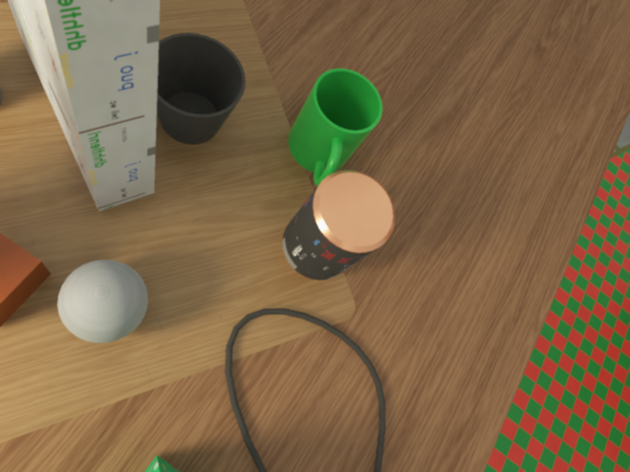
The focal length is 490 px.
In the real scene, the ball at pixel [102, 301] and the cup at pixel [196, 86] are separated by 25.0 cm, point to point.
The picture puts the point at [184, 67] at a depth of 47.7 cm.
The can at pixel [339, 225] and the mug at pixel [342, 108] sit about 18.4 cm from each other.
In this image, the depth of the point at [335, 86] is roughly 49.3 cm.
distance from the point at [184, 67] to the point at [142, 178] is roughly 12.9 cm
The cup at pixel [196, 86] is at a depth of 50.2 cm.
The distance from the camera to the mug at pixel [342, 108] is 52.5 cm.
